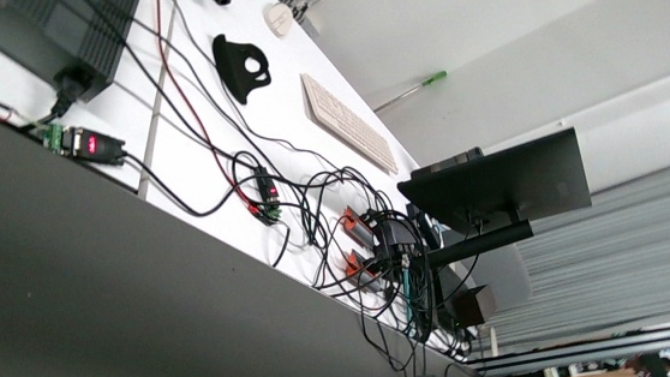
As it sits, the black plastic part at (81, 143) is 1.6 centimeters tall.
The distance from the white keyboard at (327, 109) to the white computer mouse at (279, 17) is 22.4 centimeters.
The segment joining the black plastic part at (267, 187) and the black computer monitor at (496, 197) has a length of 50.4 centimeters.
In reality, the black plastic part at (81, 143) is 3.4 centimeters wide.
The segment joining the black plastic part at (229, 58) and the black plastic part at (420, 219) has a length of 78.9 centimeters.
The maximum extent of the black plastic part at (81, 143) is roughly 6.6 centimeters.
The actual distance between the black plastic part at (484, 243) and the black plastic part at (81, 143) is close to 85.2 centimeters.
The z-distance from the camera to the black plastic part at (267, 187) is 77.5 centimeters.
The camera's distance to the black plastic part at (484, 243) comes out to 104.7 centimeters.
